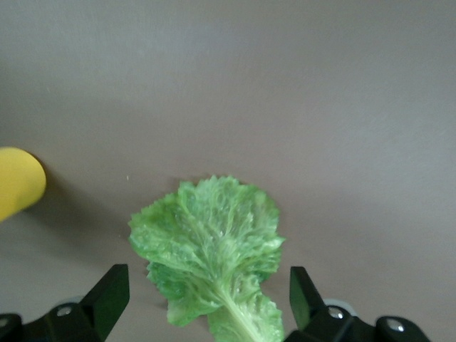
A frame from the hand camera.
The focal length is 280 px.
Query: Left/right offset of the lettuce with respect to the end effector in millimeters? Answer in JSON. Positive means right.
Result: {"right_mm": -4}
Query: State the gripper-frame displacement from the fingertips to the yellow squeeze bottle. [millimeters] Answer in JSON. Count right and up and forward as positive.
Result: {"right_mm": -130, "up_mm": 53, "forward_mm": 30}
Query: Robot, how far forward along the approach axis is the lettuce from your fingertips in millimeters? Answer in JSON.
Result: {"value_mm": 43}
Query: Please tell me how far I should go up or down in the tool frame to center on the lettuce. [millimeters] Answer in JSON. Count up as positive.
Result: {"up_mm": 3}
